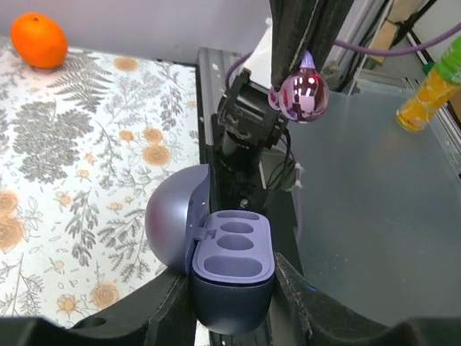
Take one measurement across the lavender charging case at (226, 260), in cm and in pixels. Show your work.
Actual size ≈ 5.5 cm
Edges: (170, 177), (264, 316)
Size in the image = √((264 − 170)² + (316 − 177)²) = 168 px
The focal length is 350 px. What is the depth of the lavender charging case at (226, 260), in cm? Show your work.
Depth = focal length × actual size ÷ size in the image = 350 × 5.5 ÷ 168 = 11.5 cm
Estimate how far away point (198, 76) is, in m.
0.643
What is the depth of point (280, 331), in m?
0.107
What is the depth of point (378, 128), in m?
0.696
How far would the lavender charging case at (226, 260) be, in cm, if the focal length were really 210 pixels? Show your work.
Depth = focal length × actual size ÷ size in the image = 210 × 5.5 ÷ 168 = 6.9 cm
